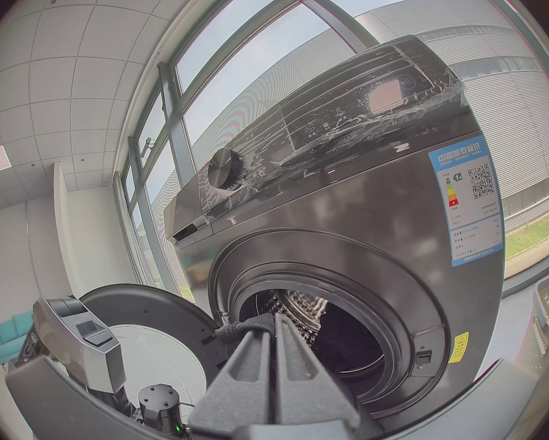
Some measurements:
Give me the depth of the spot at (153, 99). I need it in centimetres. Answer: 165.1 cm.
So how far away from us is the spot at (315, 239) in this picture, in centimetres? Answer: 19.0 cm.
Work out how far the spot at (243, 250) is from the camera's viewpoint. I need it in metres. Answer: 0.263 m.
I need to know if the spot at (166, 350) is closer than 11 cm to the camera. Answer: No.
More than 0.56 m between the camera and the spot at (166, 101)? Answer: Yes.
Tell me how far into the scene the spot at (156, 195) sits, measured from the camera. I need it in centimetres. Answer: 196.3 cm.
